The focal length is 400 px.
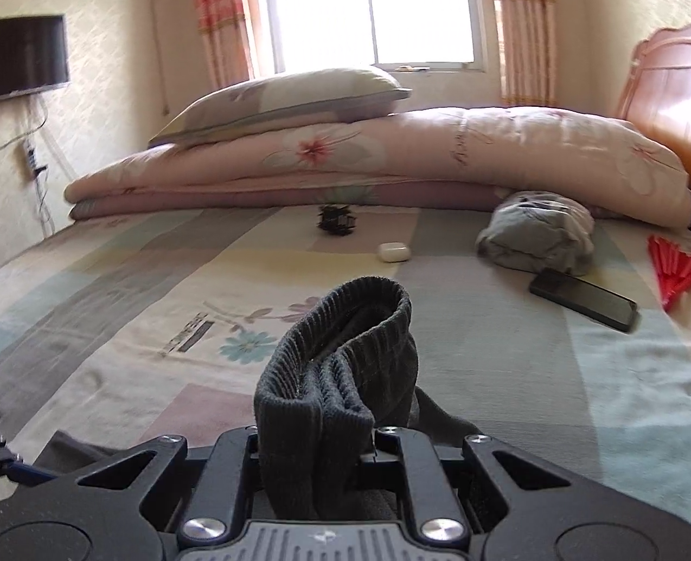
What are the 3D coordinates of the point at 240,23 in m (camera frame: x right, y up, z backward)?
(-0.648, 1.699, -2.187)

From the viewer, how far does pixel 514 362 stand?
395 mm

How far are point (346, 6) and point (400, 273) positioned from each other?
246.9 cm

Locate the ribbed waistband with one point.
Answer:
[338, 347]

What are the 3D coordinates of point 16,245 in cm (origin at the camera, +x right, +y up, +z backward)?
(-154.5, 21.2, -144.5)

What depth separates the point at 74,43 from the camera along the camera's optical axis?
1565 millimetres

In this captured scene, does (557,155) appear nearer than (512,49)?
Yes

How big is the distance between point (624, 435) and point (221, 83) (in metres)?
2.85

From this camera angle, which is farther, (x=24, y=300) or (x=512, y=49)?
(x=512, y=49)

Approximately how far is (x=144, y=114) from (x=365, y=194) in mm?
2072

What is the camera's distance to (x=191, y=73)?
2447mm

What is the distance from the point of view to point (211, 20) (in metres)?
2.25

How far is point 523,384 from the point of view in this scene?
0.36 metres

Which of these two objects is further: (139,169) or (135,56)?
(135,56)

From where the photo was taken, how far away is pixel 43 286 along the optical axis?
2.340 feet

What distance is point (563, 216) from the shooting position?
1.831 ft

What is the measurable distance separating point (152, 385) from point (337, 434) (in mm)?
391

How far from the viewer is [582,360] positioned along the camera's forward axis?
1.256 ft
